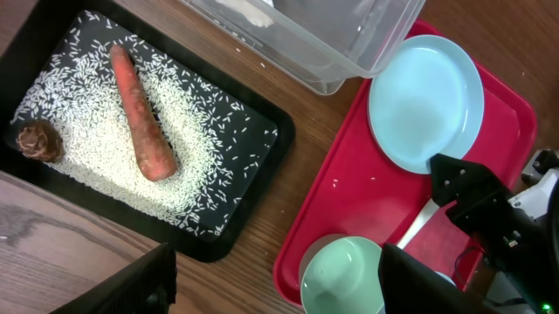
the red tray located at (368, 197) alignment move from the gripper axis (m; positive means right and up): (0.120, -0.147)
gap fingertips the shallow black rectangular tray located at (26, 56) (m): 0.321
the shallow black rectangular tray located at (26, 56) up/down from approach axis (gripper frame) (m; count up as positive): 0.042
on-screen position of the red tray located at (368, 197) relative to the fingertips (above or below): above
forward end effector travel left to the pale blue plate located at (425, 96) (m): 0.323
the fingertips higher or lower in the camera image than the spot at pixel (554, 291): higher
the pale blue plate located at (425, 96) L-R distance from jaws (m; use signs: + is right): 0.204
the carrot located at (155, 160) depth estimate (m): 0.283
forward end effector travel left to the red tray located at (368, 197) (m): 0.254
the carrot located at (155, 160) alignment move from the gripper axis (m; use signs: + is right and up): (-0.124, -0.055)
